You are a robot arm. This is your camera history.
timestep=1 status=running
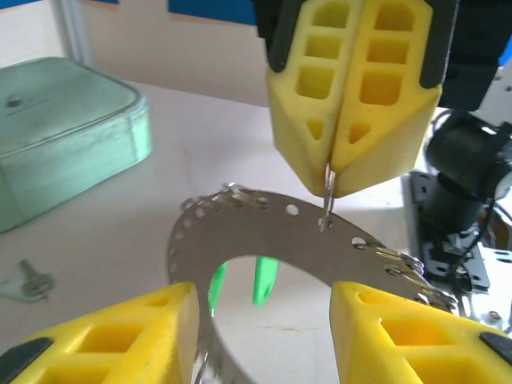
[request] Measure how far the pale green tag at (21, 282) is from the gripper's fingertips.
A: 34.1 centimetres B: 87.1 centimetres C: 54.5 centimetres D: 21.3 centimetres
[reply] A
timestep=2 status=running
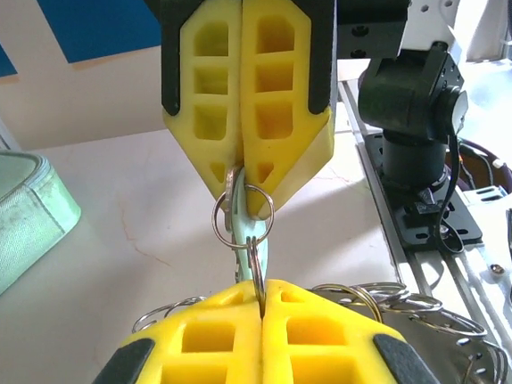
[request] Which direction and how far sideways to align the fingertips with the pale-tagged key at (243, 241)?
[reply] Left 0.6 centimetres.
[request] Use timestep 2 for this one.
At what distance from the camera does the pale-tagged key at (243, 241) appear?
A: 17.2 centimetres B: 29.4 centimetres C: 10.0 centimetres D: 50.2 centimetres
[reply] C
